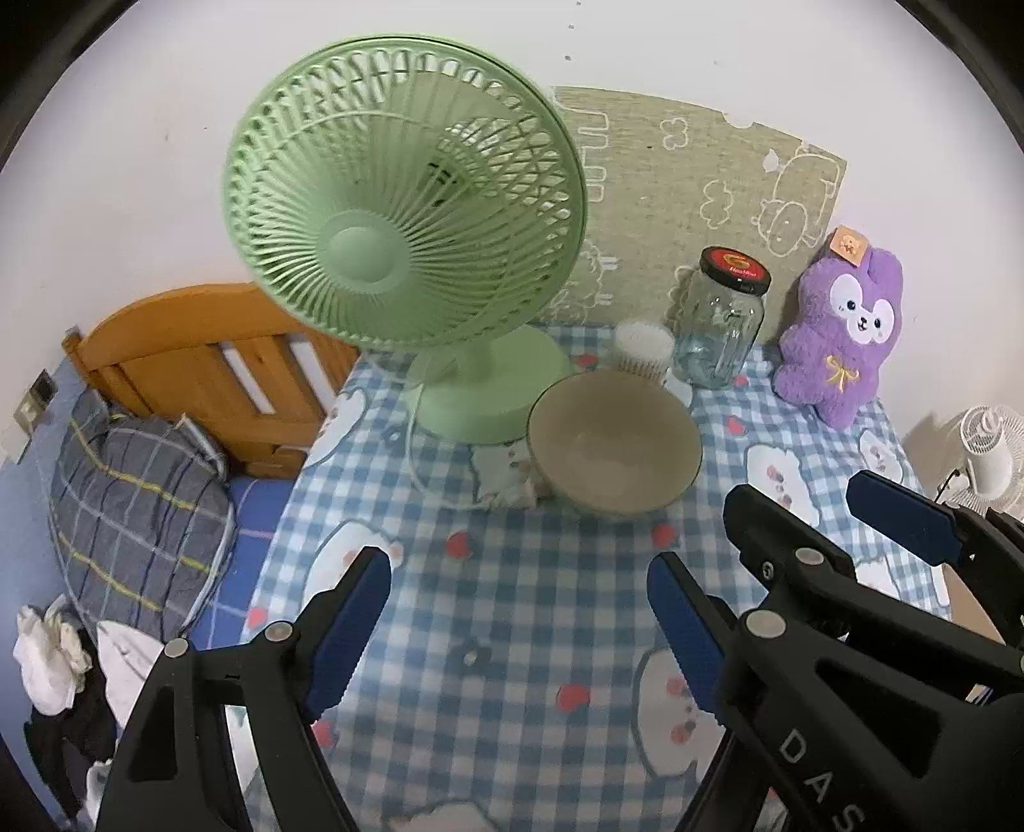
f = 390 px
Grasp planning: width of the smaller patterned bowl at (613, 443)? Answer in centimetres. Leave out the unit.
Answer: 12.7
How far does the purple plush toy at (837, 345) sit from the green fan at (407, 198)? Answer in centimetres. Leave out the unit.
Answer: 41.7
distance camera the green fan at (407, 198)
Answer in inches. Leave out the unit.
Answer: 5.7
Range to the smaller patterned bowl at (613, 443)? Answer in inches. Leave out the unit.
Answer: 12.3
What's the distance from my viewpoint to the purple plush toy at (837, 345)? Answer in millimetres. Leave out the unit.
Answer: 301
